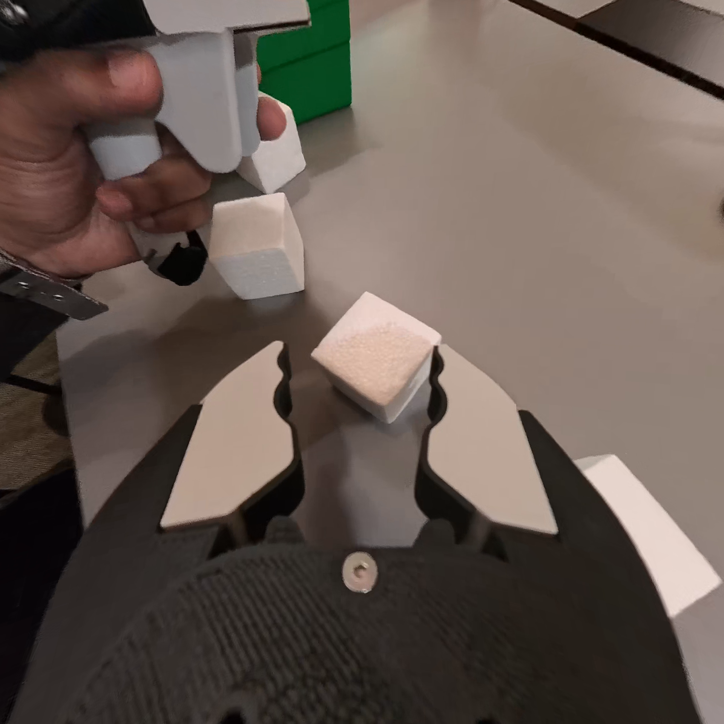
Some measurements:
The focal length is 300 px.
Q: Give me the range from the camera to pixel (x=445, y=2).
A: Around 38.1 centimetres.
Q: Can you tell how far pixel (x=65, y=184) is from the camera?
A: It's 13.9 centimetres away.
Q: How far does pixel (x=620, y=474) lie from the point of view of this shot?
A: The depth is 12.2 centimetres.
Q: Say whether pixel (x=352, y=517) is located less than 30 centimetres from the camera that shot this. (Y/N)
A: Y.
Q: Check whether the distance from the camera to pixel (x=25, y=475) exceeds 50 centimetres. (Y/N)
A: Y.
